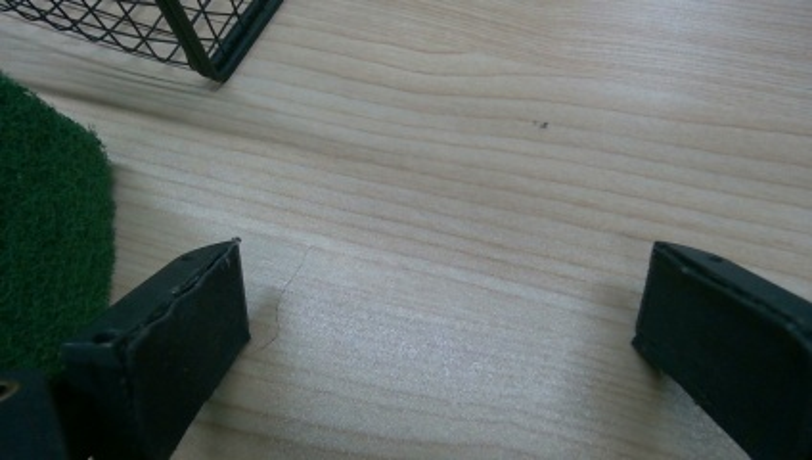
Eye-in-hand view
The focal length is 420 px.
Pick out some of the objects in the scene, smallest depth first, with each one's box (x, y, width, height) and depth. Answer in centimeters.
- green artificial turf mat: [0, 73, 115, 301], 9.0 cm
- black wire mesh basket: [0, 0, 283, 82], 14.2 cm

